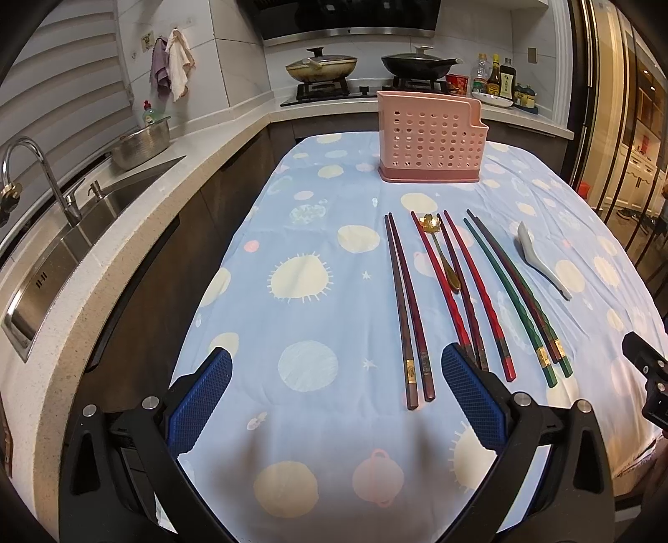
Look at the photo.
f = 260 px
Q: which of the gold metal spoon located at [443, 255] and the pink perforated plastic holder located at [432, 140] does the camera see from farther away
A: pink perforated plastic holder
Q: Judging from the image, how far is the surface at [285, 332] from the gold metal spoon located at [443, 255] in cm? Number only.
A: 18.6
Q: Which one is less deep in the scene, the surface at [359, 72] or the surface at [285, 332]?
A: surface at [285, 332]
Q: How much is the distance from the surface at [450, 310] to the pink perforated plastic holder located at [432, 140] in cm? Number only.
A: 27.4
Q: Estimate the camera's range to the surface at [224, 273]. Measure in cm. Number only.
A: 28.1
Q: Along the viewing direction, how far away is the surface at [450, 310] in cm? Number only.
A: 21.6
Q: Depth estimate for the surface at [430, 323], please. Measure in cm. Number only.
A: 21.2
